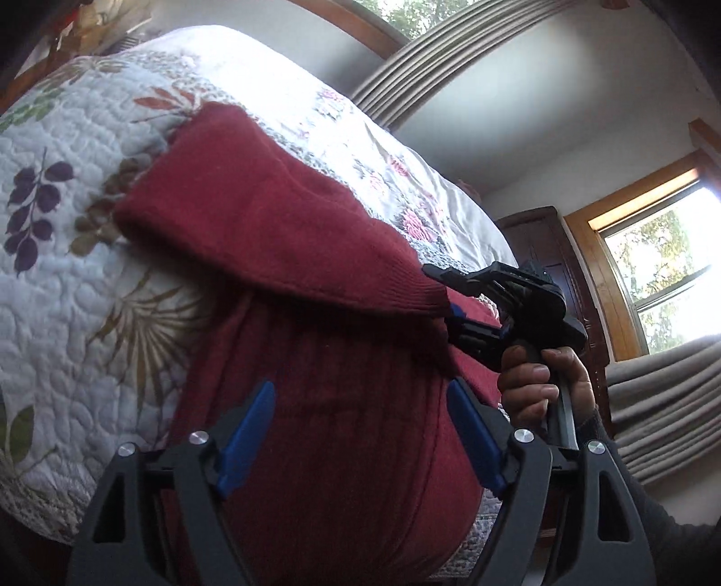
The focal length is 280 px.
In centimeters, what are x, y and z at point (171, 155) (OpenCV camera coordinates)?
(-16.2, -12.9, 16.9)

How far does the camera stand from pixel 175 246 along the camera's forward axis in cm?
17.1

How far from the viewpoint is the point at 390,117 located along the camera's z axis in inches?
57.80

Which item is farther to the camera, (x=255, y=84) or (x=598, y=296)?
(x=598, y=296)

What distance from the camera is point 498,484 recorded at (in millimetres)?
63

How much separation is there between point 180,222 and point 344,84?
187.0 cm

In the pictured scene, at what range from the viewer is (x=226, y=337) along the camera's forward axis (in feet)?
0.563

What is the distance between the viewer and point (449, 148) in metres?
1.705

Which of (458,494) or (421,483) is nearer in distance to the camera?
(421,483)

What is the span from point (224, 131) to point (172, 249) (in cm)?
13.0

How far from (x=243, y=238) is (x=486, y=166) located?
7.087 feet

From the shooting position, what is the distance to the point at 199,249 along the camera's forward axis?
0.585ft

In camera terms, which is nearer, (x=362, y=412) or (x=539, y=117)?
(x=362, y=412)

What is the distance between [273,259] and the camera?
210 millimetres

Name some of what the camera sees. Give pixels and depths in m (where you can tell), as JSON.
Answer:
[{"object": "sweater", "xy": [316, 253], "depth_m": 0.229}, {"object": "quilt", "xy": [81, 289]}]

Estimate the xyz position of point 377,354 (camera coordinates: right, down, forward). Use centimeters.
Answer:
(1.5, 4.1, 24.1)

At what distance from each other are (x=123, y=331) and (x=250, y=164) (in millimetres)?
182

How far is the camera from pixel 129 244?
14.7 centimetres
